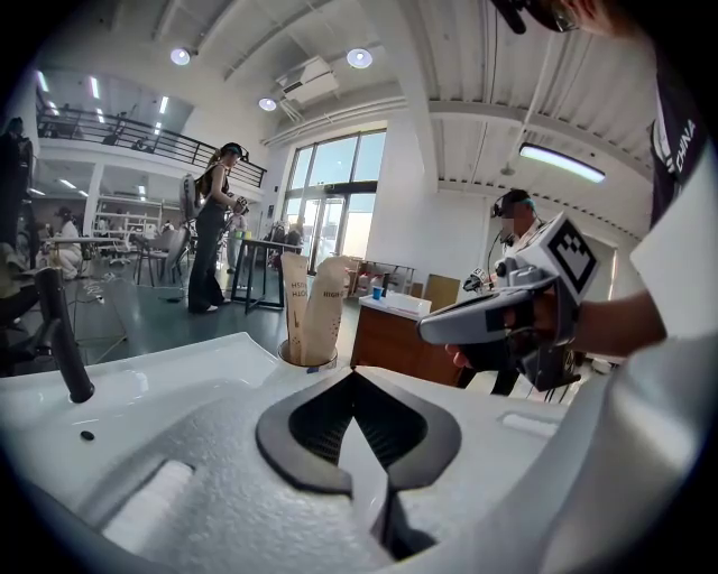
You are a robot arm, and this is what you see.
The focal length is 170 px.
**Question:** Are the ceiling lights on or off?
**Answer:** The ceiling lights are on.

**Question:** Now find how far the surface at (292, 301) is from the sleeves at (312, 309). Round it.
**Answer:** 4 centimetres.

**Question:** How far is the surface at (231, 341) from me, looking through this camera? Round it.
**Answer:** 32 centimetres.

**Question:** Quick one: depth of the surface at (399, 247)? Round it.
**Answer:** 341 centimetres.

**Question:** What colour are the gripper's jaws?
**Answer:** The gripper's jaws are black.

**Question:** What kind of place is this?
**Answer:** It is a large, bright indoor workspace with a high ceiling and an upper level behind a railing.

